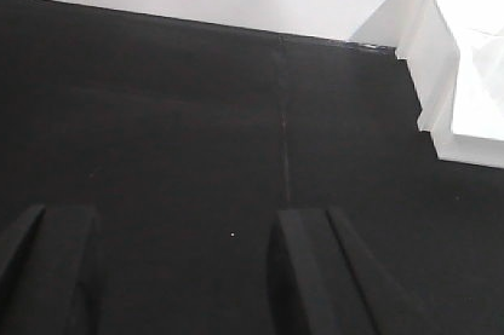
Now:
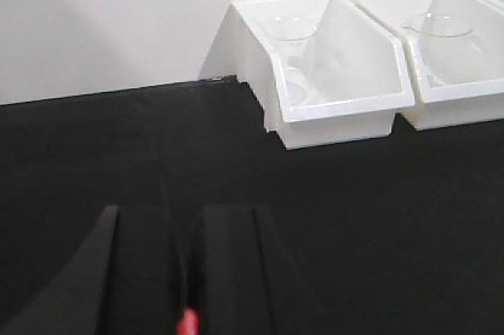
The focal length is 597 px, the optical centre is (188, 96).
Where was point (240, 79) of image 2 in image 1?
[399, 54]
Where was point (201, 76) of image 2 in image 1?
[354, 39]
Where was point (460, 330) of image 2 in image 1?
out of view
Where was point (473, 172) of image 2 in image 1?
out of view
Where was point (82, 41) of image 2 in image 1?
out of view
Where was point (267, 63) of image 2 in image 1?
[450, 54]
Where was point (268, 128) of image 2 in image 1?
[421, 127]
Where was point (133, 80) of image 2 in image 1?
[278, 23]
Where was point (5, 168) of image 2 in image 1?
[125, 87]
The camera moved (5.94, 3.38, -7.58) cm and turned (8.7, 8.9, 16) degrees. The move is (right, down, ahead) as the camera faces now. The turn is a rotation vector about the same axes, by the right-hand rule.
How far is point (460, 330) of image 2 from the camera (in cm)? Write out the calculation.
Same point in image 1: out of view, so can't triangulate
Estimated depth ≈ 47.2 cm
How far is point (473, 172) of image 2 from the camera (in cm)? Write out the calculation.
Same point in image 1: out of view, so can't triangulate
Estimated depth ≈ 64.8 cm
